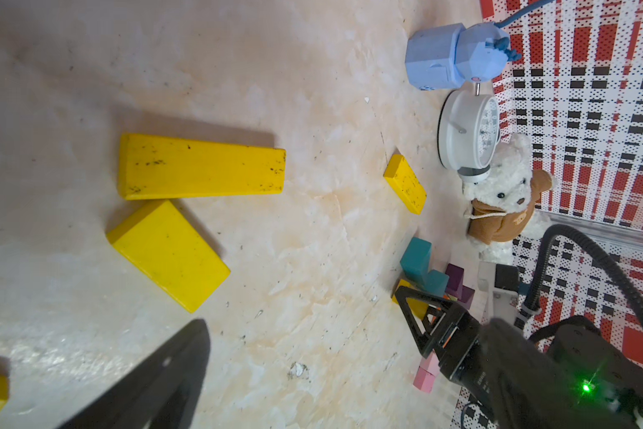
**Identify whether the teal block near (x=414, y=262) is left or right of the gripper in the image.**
The teal block near (x=414, y=262)? right.

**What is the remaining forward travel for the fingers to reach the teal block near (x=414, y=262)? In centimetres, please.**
Approximately 22.3 cm.

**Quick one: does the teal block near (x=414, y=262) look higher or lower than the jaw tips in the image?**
In the image, the teal block near (x=414, y=262) appears higher than the jaw tips.

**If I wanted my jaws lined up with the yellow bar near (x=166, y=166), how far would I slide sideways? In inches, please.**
Just about 3.6 in to the left.

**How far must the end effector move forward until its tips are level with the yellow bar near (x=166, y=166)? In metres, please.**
I'd say 0.068 m.

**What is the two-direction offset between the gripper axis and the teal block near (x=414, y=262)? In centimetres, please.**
Shift 9.3 cm to the right and 17.7 cm down.

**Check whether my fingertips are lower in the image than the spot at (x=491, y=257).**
Yes.

